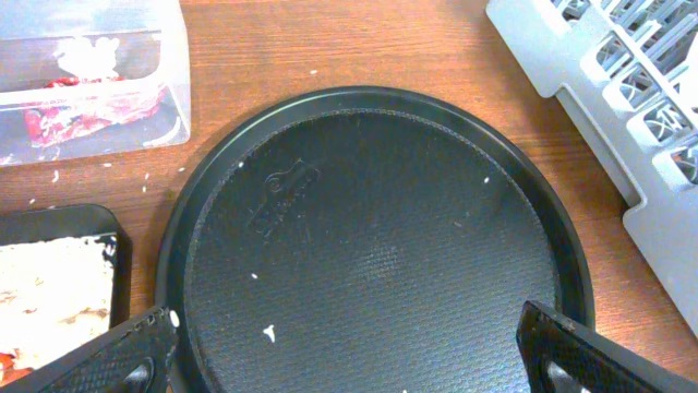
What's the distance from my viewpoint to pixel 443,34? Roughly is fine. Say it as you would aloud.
four hundred fifty-one millimetres
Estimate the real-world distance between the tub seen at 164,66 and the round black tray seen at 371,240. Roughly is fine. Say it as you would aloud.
two hundred seventeen millimetres
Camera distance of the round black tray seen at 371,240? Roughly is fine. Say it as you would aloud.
three hundred twenty-three millimetres
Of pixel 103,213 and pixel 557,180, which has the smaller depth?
pixel 103,213
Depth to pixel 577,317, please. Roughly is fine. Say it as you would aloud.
three hundred one millimetres
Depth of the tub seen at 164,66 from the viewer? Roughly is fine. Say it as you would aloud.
two hundred fifty-nine millimetres
